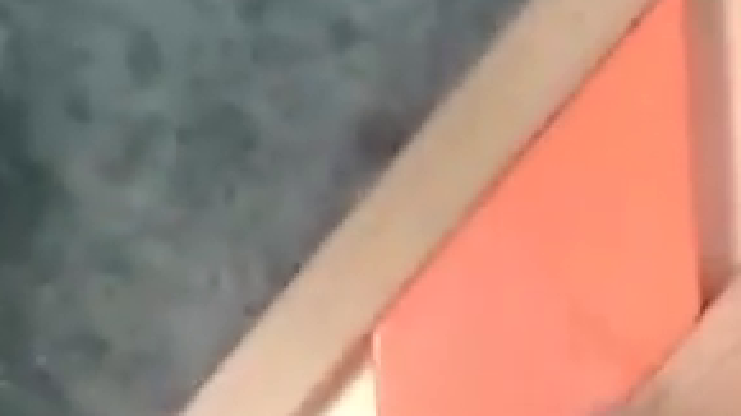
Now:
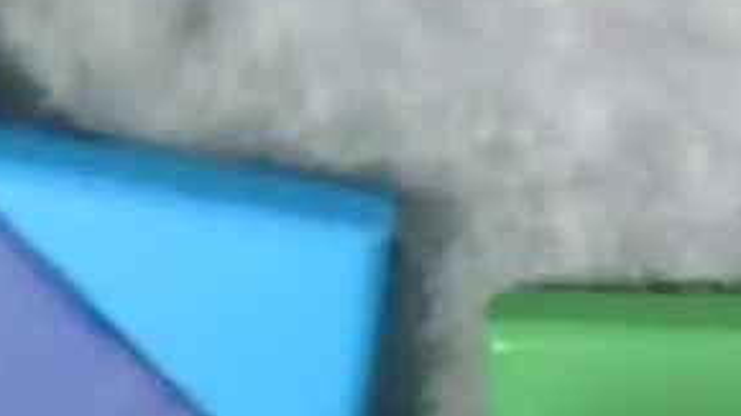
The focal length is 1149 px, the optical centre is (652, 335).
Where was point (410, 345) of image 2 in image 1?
out of view
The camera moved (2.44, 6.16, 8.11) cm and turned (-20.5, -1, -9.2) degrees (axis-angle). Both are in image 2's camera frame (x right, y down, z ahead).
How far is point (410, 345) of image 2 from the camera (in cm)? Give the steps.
In image 1: out of view, so can't triangulate
Depth by eye ≈ 11.0 cm
